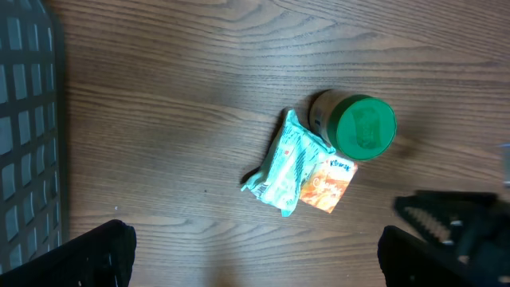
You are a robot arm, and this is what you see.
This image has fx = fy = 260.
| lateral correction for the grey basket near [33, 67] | Left. |
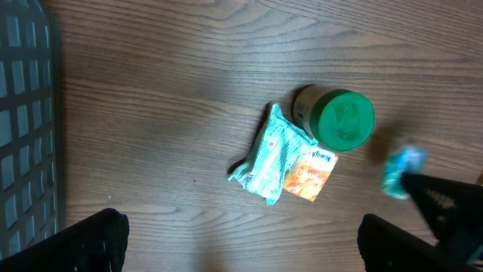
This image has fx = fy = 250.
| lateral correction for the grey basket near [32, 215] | Left. |
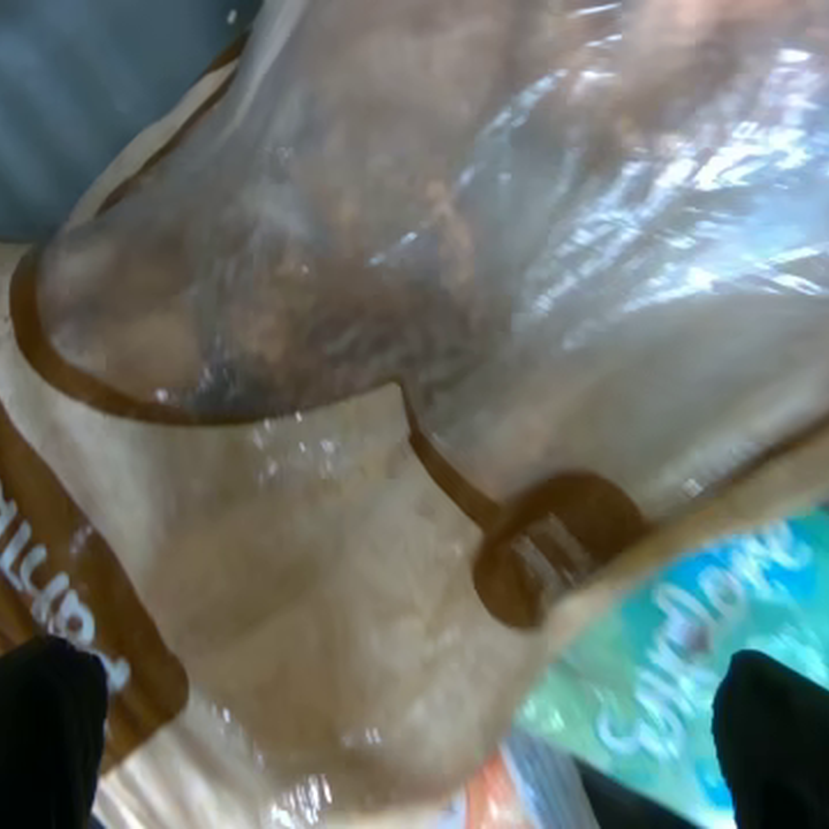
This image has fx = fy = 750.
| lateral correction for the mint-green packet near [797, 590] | Right. |
